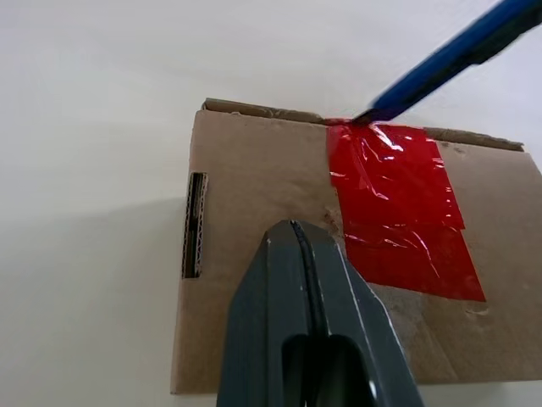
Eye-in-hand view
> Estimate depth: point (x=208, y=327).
84 millimeters
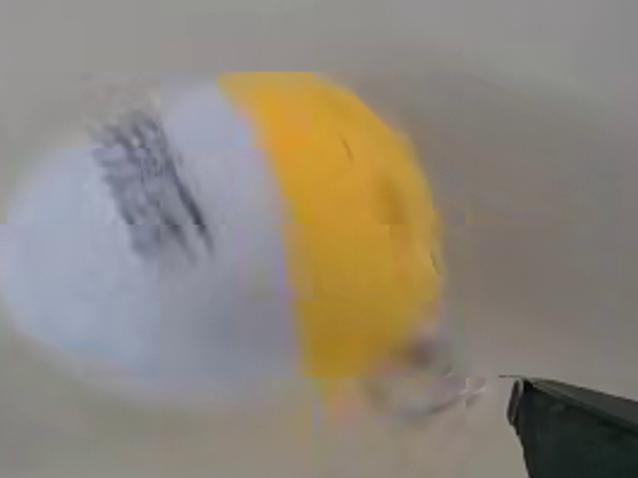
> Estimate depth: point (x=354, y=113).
176 millimeters
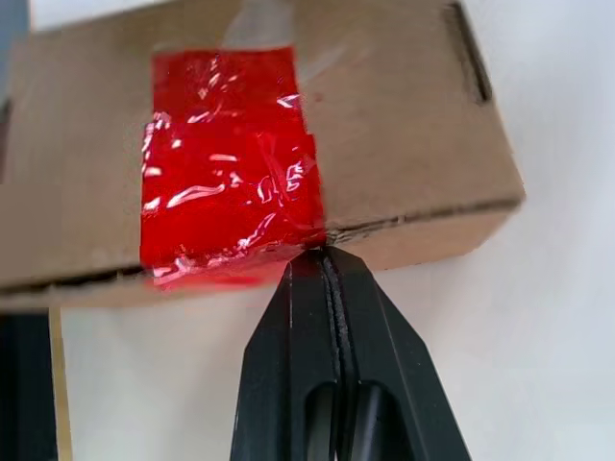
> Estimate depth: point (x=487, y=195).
87 millimeters
